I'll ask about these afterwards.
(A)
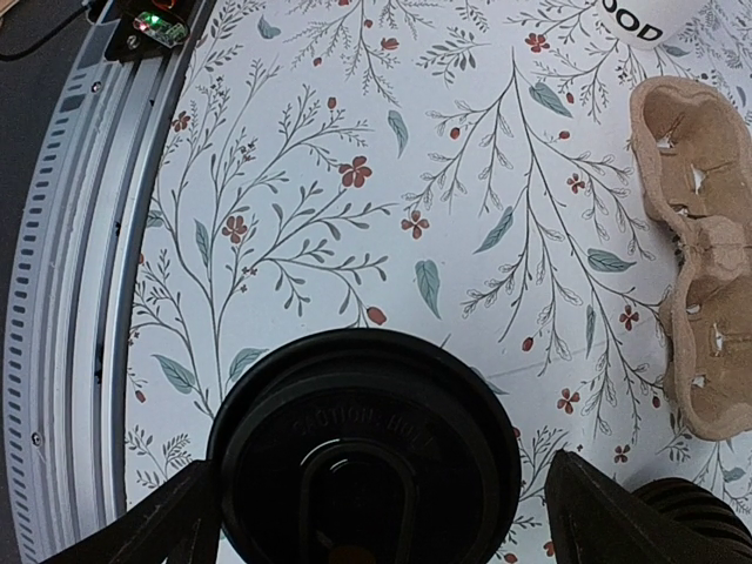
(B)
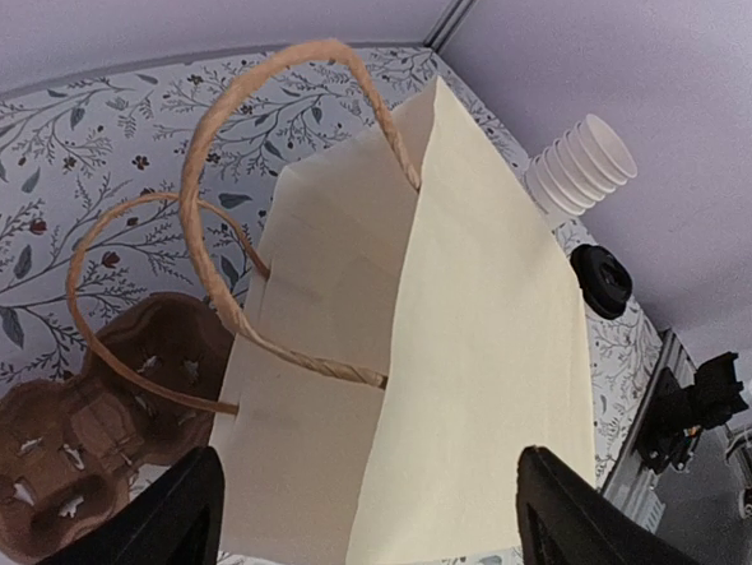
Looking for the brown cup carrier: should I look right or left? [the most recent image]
left
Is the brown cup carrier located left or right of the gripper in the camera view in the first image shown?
right
